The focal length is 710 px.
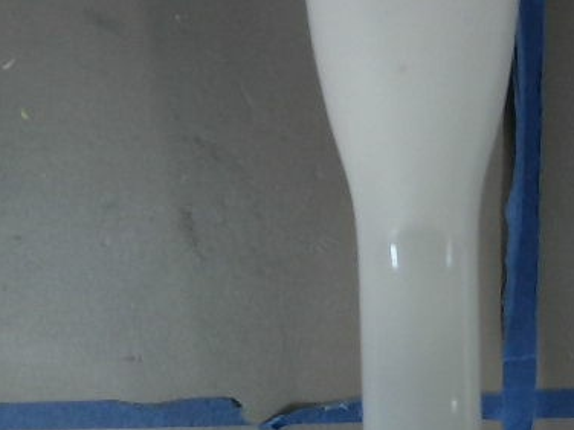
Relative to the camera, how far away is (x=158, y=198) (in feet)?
0.666

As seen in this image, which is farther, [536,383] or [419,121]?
[536,383]

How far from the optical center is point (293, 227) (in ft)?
0.654

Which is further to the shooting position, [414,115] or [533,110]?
[533,110]

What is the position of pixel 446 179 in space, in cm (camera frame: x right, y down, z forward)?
(3.0, -0.7, 13.2)

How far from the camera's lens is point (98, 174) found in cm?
20.4

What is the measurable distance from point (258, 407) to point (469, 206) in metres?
0.109

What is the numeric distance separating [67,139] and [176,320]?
5.9 centimetres

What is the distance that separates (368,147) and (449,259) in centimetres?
2.7

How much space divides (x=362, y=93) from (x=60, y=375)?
140mm

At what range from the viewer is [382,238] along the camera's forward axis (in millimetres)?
135

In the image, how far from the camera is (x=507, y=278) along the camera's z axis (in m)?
0.193

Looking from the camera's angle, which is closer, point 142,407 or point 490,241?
point 490,241

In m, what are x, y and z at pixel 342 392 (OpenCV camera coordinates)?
(0.017, 0.053, 0.210)

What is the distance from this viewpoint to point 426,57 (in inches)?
5.11

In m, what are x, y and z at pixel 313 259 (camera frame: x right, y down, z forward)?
(0.008, 0.013, 0.201)

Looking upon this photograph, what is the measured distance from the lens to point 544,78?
0.179 metres

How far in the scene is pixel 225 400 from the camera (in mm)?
216

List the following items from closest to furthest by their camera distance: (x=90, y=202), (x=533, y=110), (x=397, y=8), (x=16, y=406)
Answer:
(x=397, y=8), (x=533, y=110), (x=90, y=202), (x=16, y=406)

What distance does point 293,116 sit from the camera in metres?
0.192

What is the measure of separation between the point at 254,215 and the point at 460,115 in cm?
8.2

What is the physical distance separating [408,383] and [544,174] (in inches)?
3.24

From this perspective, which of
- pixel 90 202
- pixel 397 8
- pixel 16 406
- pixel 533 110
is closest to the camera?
pixel 397 8
